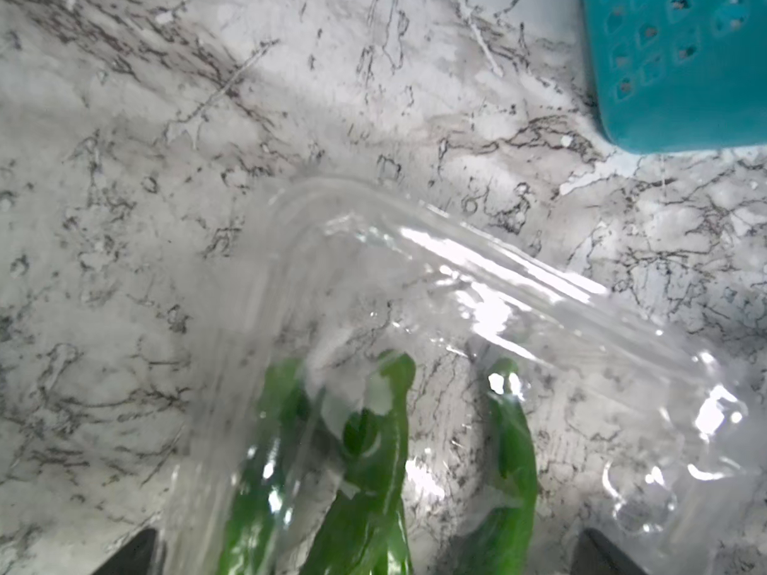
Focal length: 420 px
Approach-axis distance from fingertips to the container at (365, 278), please. In meters, please. Roughly is fine.
The container at (365, 278): 0.07 metres.

how much sideways and how much vertical for the gripper to target the container at (365, 278)
In meters, please. Roughly is fine.
Jog 0.00 metres right and 0.03 metres up.

How does the arm need to move the fingertips, in the gripper frame, to reach the teal basket at (764, 33) (meters)? Roughly is fine.
0.10 metres right, 0.10 metres up and 0.06 metres forward, relative to the hand.

